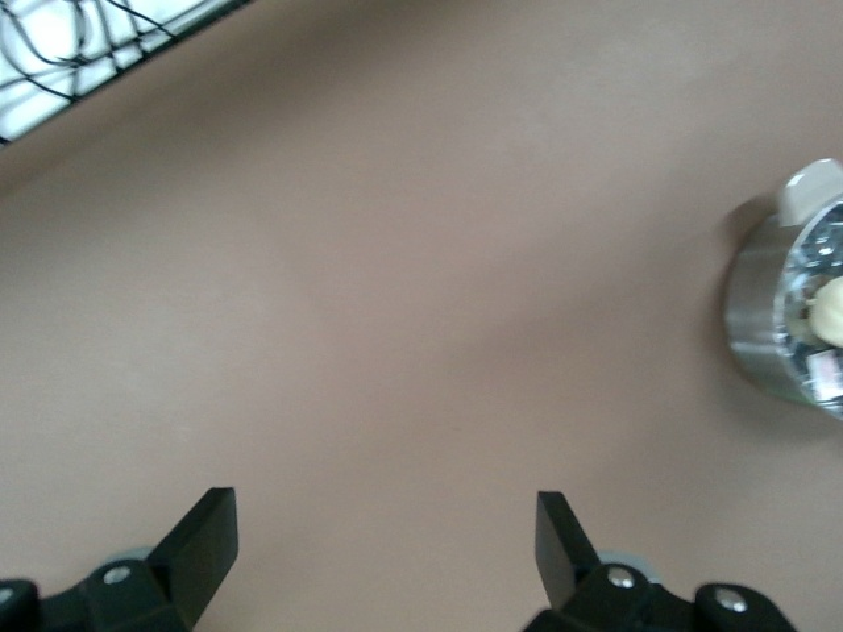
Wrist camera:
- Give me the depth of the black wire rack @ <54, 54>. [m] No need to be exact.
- 0.47 metres.
